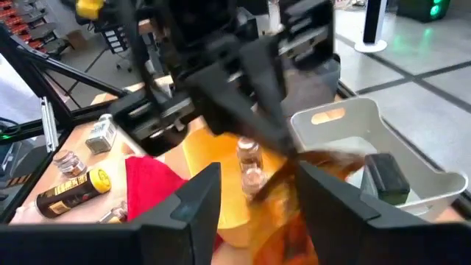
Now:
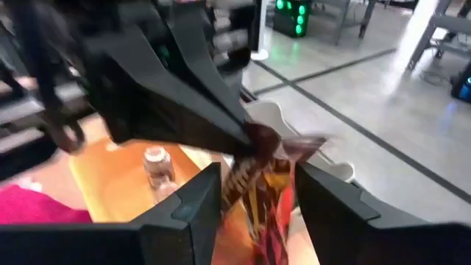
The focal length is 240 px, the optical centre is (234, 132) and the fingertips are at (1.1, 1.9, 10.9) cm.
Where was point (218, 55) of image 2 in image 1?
[296, 53]
